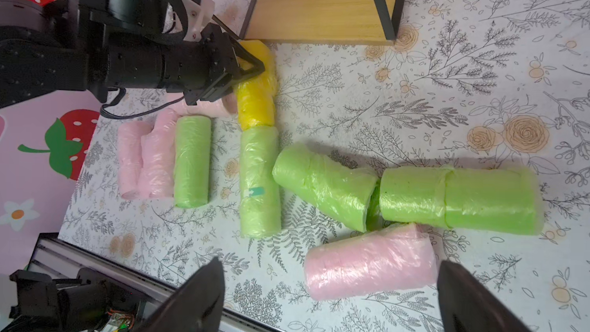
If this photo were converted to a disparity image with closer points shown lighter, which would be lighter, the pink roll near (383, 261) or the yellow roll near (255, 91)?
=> the pink roll
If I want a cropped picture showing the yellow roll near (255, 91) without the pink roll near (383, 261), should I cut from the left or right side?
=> right
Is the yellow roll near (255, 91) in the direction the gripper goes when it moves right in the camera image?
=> no
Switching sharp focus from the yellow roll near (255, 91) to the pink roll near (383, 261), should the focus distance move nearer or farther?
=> nearer
